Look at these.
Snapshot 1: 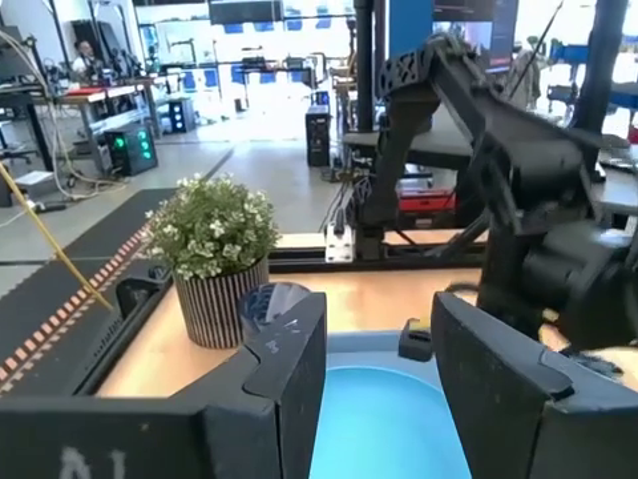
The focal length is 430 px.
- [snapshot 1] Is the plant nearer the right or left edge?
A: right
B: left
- B
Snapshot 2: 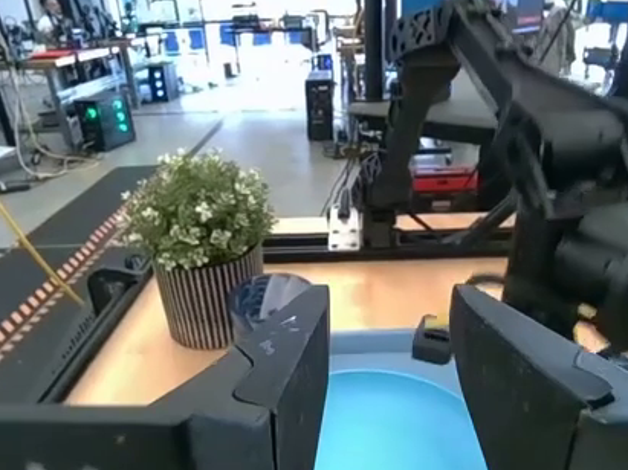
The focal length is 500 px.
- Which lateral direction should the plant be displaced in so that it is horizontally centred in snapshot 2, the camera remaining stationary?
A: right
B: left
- A
